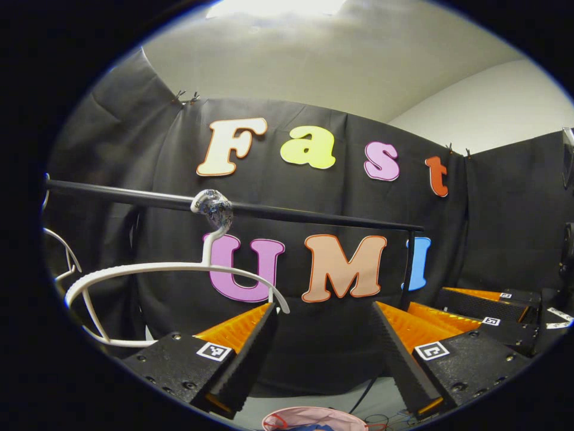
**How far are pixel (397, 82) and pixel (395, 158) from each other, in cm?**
About 115.7 cm.

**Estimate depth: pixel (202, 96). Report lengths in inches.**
35.5 in or so.

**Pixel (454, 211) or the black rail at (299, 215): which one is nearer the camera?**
The black rail at (299, 215) is closer.

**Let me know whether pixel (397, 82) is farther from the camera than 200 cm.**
no

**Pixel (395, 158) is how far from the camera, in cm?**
Around 75.0 cm.

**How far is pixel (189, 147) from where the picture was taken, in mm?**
About 718 mm from the camera.

